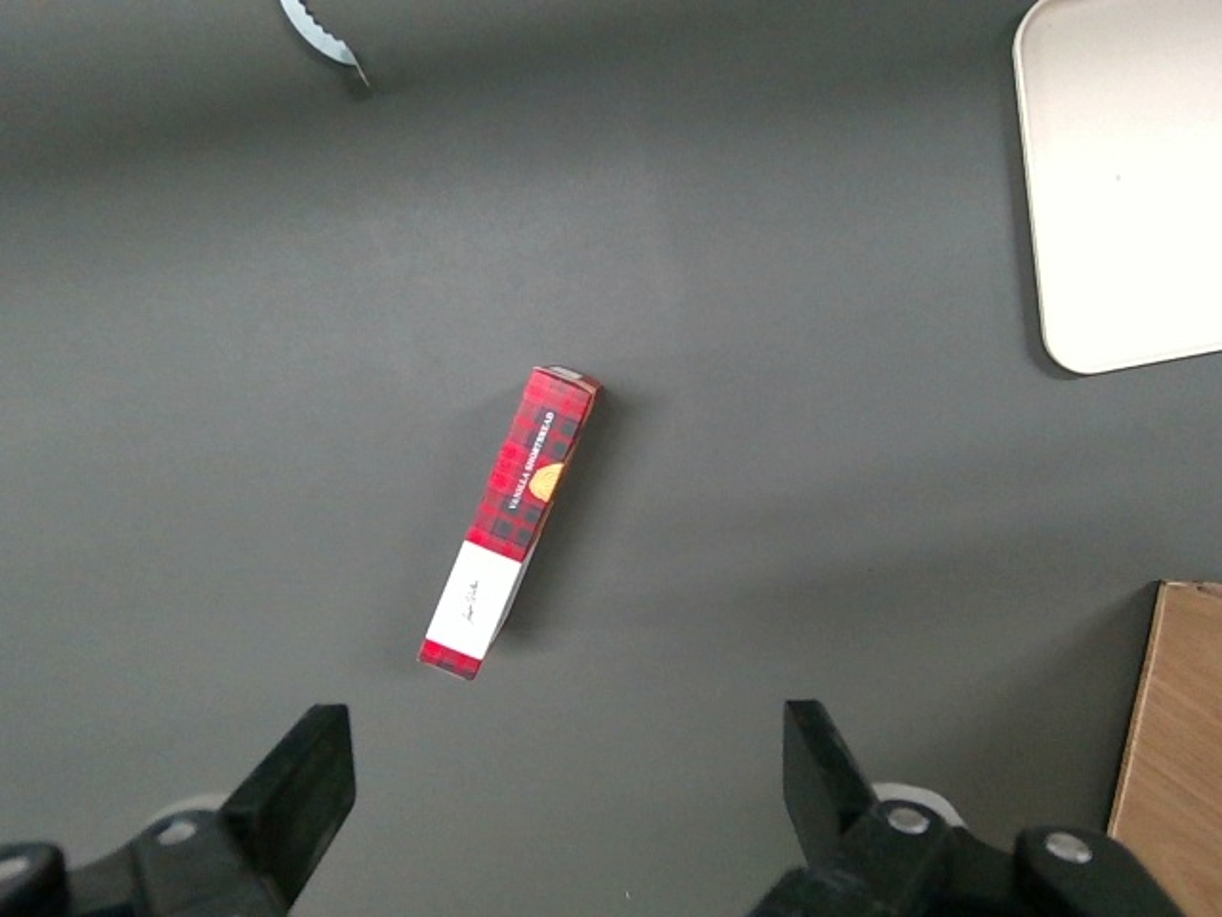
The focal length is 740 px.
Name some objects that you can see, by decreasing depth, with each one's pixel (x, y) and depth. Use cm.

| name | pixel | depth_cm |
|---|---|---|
| brown wooden box | [1167, 807] | 54.4 |
| white tray | [1119, 102] | 52.2 |
| red plaid box | [480, 589] | 49.4 |

